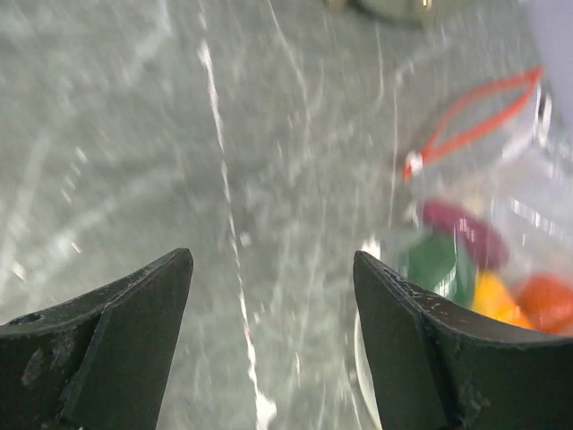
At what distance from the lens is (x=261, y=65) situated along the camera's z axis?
0.326m

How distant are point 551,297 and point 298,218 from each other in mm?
255

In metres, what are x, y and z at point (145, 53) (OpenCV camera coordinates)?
(-0.111, -0.131, 0.277)

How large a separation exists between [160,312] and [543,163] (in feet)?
1.943

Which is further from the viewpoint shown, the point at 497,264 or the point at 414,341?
the point at 497,264

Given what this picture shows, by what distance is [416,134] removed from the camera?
1.306 ft

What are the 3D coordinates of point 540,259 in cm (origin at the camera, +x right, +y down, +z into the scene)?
(32.6, 5.4, 44.4)

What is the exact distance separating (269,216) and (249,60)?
0.148 m

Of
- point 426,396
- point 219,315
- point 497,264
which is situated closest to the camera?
point 426,396

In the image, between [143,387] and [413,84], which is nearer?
[143,387]

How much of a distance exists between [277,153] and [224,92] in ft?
0.227

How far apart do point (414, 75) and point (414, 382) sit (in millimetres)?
424

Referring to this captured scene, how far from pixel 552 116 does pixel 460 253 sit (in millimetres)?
436

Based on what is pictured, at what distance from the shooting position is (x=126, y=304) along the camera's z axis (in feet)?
0.283

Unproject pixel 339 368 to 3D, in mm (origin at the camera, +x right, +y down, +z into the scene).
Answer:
(44, 121, 280)

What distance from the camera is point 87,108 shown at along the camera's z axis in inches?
9.69

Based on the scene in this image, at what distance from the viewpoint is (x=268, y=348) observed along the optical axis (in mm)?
259

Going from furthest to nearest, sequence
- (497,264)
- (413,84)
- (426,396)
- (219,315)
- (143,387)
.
(413,84) → (497,264) → (219,315) → (143,387) → (426,396)

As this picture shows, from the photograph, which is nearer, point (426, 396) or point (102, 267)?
point (426, 396)

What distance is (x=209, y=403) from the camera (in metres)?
0.232

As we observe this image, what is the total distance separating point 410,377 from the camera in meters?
0.086

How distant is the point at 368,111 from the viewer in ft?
1.226

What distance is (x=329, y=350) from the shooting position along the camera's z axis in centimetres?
28.0
